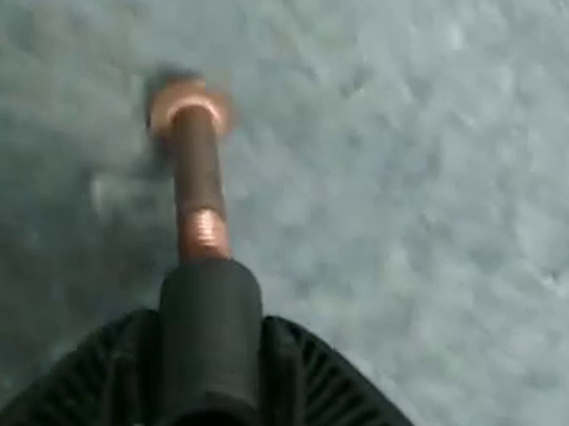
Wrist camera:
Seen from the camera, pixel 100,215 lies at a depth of 16 cm.
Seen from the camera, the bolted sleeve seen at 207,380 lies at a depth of 11 cm.
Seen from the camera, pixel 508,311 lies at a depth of 18 cm.
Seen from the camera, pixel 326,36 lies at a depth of 19 cm.
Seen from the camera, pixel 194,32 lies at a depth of 18 cm.
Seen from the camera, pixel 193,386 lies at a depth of 11 cm.
